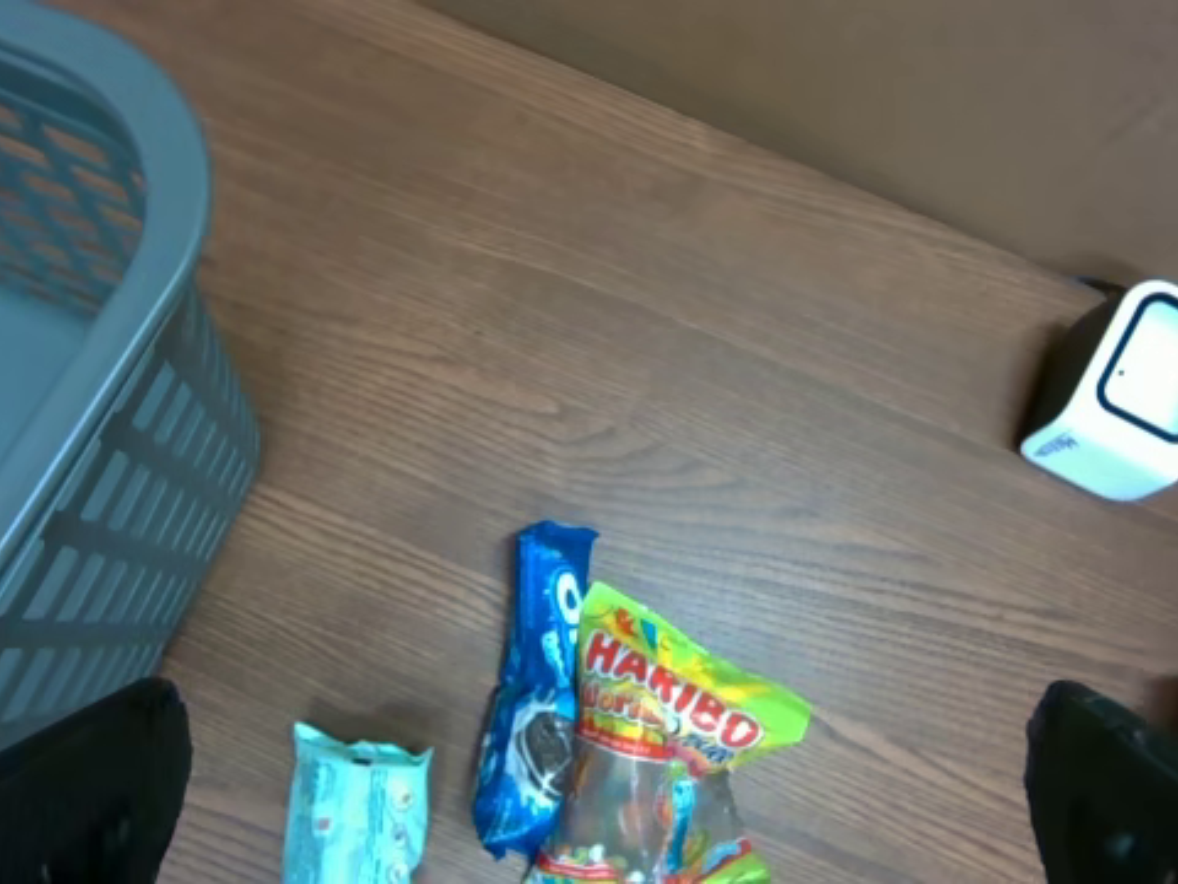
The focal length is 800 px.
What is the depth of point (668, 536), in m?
0.52
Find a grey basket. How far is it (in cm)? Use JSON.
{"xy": [35, 443], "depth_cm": 21.9}
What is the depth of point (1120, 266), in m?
0.59
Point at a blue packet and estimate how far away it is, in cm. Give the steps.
Position in the image: (526, 750)
Edges: (498, 687), (576, 696)
Span in the image = sqrt((576 - 498)^2 + (696 - 687)^2) = 79 px
Physical span ≈ 4.7 cm
Depth = focal length * physical span / span in the image = 800 * 4.7 / 79 = 47.6 cm
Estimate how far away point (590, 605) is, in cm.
48.0
